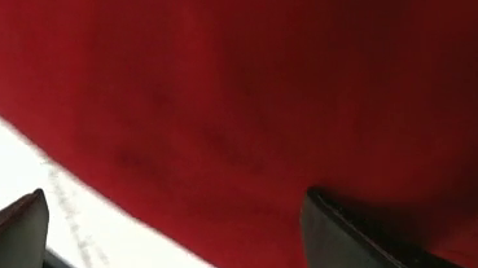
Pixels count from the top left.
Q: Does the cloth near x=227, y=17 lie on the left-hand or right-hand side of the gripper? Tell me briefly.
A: That's right.
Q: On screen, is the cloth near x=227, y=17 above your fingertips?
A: Yes.
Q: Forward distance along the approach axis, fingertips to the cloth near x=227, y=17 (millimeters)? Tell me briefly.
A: About 29 mm.
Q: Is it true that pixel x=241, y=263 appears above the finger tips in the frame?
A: No.
